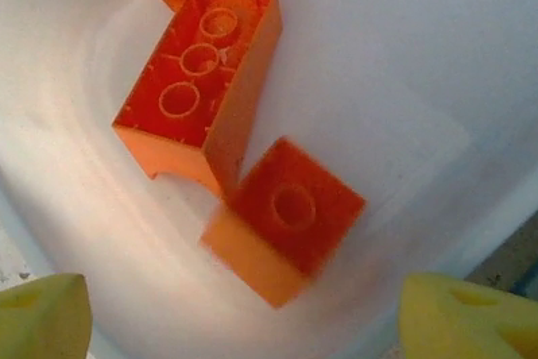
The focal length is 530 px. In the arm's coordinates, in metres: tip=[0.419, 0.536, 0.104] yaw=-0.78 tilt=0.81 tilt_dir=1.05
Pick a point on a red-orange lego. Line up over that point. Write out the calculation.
Red-orange lego: pixel (283, 219)
Where the gripper would land: (297, 290)
Offset right in the picture ~ -0.003 m
Offset up in the picture ~ 0.019 m
Picture right, in the arm's axes = (cos(yaw), sin(yaw)) = (cos(-0.78), sin(-0.78)) = (0.711, -0.703)
Picture up, in the arm's axes = (-sin(yaw), cos(yaw)) = (0.703, 0.711)
Move = offset right * picture right + offset up * picture up = -0.003 * (0.711, -0.703) + 0.019 * (0.703, 0.711) = (0.011, 0.016) m
Target = tip + move = (0.419, 0.536) + (0.011, 0.016) = (0.430, 0.552) m
Distance to move = sqrt(0.011**2 + 0.016**2) = 0.019 m
Lined up already (within 0.02 m)? 0.019 < 0.02, so yes
